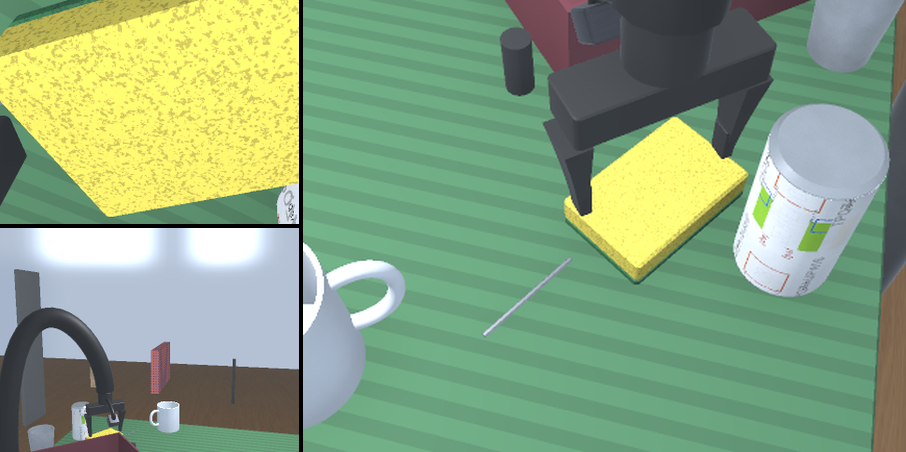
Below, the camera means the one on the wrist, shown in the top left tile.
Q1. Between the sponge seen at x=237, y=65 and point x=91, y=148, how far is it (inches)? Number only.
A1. 2.0

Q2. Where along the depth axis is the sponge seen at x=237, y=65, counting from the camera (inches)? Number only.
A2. 3.3

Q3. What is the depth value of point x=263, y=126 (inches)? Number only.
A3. 3.8

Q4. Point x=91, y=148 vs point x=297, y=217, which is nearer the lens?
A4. point x=91, y=148

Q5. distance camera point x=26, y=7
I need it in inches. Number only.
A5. 4.4

